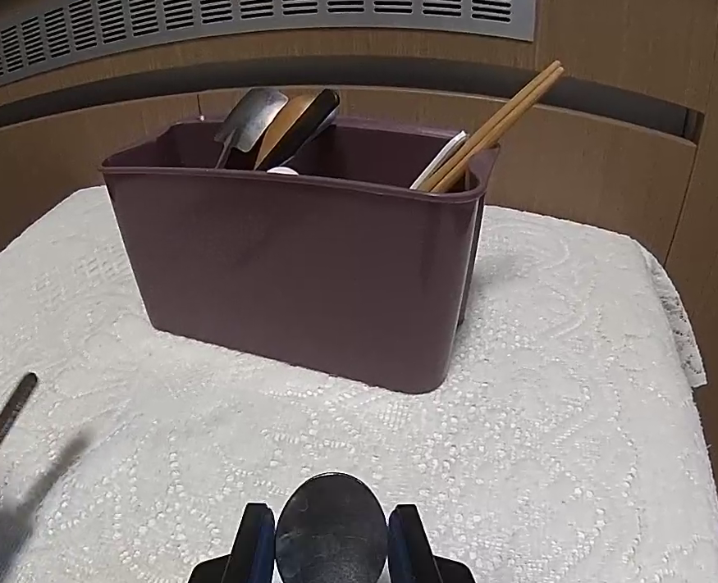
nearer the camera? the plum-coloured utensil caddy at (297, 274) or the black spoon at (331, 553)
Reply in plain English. Pretty sure it's the black spoon.
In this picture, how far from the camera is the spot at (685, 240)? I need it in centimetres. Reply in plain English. 38.9 centimeters or so.
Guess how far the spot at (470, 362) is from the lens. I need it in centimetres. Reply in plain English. 25.8 centimeters or so.
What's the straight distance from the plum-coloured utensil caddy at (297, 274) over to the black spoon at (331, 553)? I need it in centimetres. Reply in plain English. ~14.2 centimeters
